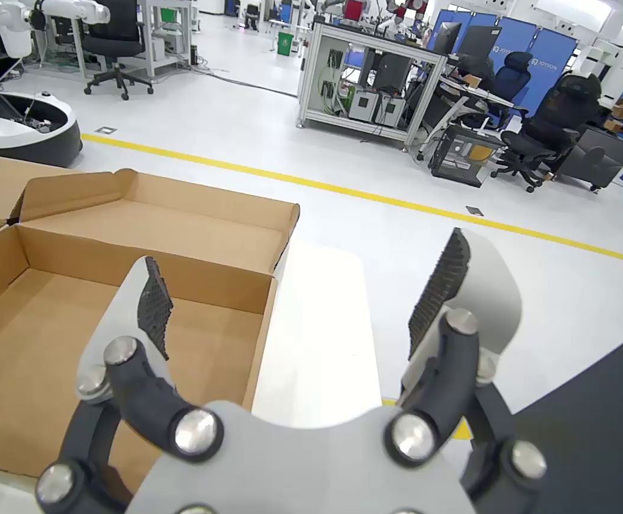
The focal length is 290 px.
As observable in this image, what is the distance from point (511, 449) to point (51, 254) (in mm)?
451

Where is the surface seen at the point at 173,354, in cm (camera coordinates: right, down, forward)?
(-15.0, 10.4, 30.8)

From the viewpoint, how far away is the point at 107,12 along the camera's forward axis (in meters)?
1.30

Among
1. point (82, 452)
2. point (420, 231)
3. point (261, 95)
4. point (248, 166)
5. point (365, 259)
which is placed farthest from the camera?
point (261, 95)

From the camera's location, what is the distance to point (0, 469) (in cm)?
20.6

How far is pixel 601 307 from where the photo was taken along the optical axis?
1657 millimetres

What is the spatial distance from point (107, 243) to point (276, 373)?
9.52 inches

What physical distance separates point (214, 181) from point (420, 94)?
2189mm

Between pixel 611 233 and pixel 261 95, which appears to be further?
pixel 261 95

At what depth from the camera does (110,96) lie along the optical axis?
2.47 metres

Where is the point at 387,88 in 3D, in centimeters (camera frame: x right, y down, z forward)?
(75.0, -172.7, 281.6)

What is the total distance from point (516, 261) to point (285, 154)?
5.921ft

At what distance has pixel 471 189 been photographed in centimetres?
249.9

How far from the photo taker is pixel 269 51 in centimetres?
507.9

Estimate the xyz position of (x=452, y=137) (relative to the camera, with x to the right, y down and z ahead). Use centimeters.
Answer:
(120.0, -103.0, 240.8)

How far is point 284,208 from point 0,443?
1.486 ft

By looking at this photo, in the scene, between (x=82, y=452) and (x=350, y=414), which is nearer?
(x=82, y=452)

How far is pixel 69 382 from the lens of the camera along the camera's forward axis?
0.878ft

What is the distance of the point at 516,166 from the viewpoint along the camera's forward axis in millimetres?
2865

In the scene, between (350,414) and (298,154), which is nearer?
(350,414)

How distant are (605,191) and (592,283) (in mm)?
2595

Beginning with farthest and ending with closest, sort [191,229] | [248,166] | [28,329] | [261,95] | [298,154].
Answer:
1. [261,95]
2. [298,154]
3. [248,166]
4. [191,229]
5. [28,329]

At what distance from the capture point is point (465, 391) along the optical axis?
71mm
